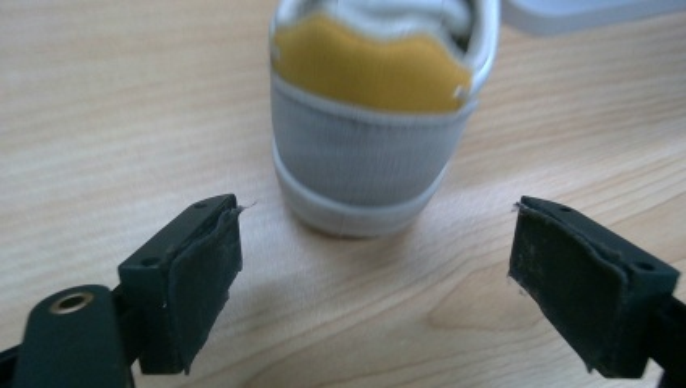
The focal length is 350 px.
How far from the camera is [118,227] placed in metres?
0.12

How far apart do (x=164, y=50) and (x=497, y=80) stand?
0.521ft

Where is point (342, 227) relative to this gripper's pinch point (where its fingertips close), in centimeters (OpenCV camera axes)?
(-1.0, 0.3, 0.0)

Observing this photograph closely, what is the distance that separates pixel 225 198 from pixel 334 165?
29mm

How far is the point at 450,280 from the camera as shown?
121 millimetres

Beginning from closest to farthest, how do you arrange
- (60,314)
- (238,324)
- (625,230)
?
1. (60,314)
2. (238,324)
3. (625,230)

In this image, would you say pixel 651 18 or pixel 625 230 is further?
pixel 651 18

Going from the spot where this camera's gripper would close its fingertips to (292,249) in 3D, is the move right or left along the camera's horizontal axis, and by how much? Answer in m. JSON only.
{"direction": "left", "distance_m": 0.027}

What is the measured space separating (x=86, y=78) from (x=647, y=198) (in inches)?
9.56

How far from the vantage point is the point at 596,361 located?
6.8 cm

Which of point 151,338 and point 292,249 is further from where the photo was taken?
point 292,249

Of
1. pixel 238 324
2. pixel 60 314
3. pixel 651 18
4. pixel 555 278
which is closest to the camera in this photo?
pixel 60 314

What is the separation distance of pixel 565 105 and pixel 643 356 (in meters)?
0.13

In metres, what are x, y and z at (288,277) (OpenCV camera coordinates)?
(-0.018, 0.028, 0.119)

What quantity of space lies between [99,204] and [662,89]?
10.07 inches

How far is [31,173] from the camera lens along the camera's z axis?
0.427ft

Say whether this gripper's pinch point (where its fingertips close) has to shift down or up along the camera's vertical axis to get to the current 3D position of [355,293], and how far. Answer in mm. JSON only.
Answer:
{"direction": "down", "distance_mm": 26}

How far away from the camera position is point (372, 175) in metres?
0.09

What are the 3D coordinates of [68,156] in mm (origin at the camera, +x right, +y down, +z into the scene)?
(-106, -15, 135)

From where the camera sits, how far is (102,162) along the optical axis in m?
0.14

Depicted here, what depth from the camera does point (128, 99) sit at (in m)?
0.15

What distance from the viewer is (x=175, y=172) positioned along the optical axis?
135 millimetres

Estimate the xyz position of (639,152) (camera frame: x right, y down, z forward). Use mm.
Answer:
(130, -18, 152)

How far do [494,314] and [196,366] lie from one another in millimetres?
96

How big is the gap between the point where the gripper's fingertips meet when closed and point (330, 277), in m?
0.03

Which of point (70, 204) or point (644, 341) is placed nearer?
point (644, 341)

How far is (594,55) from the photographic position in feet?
0.59
